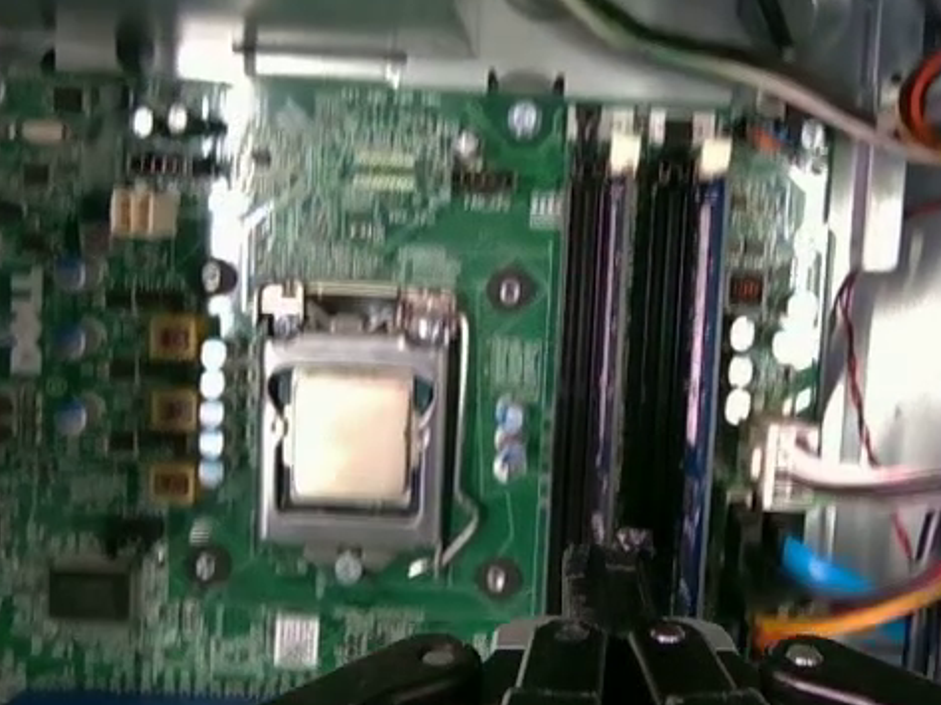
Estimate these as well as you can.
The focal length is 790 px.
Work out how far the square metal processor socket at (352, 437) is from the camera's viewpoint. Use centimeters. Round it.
About 20 cm.
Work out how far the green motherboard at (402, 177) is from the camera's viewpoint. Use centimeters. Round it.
About 20 cm.
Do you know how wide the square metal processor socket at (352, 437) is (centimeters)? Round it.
3 cm, roughly.
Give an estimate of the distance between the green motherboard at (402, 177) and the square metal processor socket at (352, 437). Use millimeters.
66 mm
